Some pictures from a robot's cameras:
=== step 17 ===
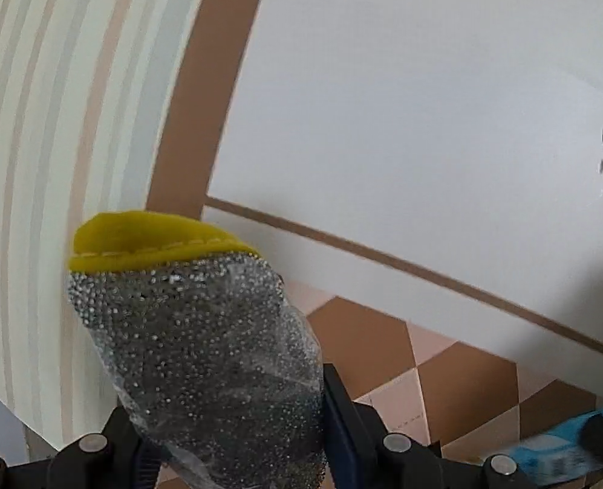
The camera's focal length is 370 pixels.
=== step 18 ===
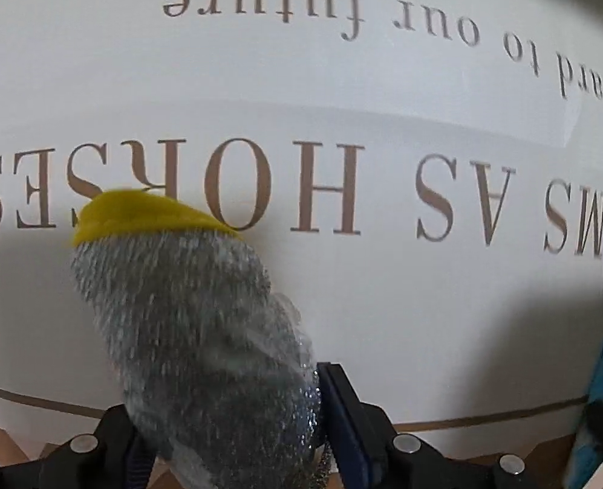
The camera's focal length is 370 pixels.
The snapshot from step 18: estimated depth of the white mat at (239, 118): 10.2 centimetres
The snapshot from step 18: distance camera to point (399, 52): 10.3 centimetres
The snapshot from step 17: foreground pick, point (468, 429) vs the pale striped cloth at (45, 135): point (468, 429)
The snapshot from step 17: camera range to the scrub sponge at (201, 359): 6.6 centimetres
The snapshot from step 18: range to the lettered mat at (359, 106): 10.5 centimetres
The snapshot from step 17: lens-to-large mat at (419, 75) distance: 14.6 centimetres
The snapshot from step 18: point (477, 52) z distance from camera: 10.6 centimetres
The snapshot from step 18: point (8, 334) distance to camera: 10.2 centimetres
